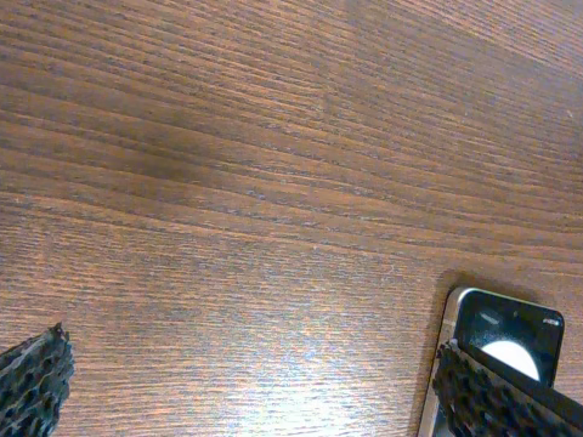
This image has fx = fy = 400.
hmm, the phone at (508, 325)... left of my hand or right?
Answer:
That's right.
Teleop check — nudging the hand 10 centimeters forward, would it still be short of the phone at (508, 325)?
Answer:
no
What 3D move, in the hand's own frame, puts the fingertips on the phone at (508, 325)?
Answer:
Move the gripper 11.4 centimeters right, 5.1 centimeters down and 7.0 centimeters forward.
